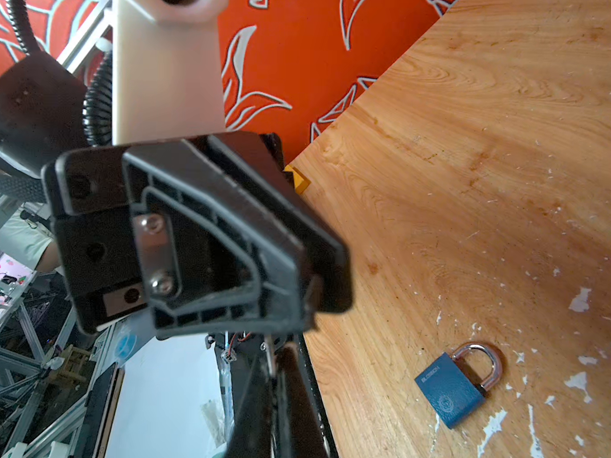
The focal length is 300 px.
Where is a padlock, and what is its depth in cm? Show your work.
Pixel: (450, 391)
Opposite edges: (431, 404), (496, 349)
Size in pixels = √((496 − 431)² + (404 − 349)²) = 85 px
Physical size ≈ 6.6 cm
Depth = focal length × physical size ÷ size in pixels = 300 × 6.6 ÷ 85 = 23.3 cm
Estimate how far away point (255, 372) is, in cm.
8.2
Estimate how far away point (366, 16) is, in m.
0.61
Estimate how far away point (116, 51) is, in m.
0.10
